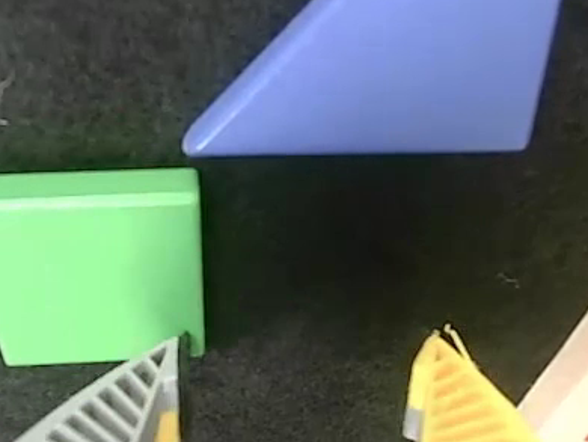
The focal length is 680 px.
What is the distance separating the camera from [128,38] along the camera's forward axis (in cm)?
9.5

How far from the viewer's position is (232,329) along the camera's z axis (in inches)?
4.86

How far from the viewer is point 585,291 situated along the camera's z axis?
0.124 metres

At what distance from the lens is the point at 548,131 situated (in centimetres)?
10.7

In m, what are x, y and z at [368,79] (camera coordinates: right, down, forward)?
(0.010, -0.019, 0.093)

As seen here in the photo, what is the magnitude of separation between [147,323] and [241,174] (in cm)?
3.0

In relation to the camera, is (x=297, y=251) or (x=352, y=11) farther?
(x=297, y=251)

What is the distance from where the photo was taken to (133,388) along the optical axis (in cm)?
10.3

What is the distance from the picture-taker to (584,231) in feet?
0.384

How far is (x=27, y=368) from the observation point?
126 mm

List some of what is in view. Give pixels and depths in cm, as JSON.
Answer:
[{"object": "purple triangle", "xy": [421, 36], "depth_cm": 9.0}, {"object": "green square", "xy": [80, 266], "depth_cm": 10.5}]

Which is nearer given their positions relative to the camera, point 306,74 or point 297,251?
point 306,74

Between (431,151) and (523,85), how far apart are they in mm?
14

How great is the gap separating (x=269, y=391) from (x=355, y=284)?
0.030 meters

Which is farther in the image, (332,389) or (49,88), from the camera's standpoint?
(332,389)

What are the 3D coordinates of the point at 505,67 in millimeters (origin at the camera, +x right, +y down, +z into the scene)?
(26, -19, 91)

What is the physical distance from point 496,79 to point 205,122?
0.039 metres

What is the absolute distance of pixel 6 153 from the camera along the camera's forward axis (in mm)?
102
